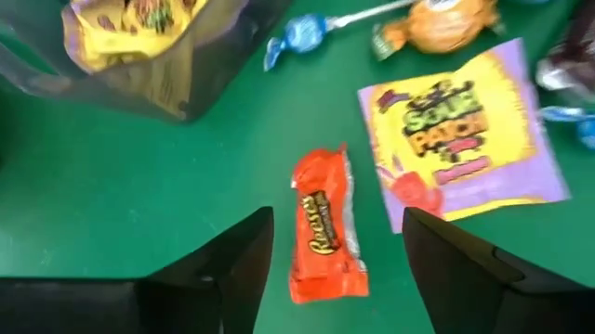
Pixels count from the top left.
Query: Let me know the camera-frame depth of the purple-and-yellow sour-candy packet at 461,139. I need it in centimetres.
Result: 14.8 cm.
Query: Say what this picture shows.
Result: It shows a black two-fingered gripper over assorted wrapped sweets on a green surface, with a dark container of sweets nearby.
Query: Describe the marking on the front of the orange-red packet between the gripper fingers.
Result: It has yellow lettering on a dark background running along the packet.
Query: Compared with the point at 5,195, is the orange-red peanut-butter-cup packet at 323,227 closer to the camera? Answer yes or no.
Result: Yes.
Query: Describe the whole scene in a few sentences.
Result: Wrapped sweets lie scattered on a green surface, including an orange-red packet, a yellow and purple packet and some blue-wrapped sweets. A dark container at the top left holds at least one more yellow packet. Two black gripper fingers reach in from the bottom, on either side of the orange-red packet.
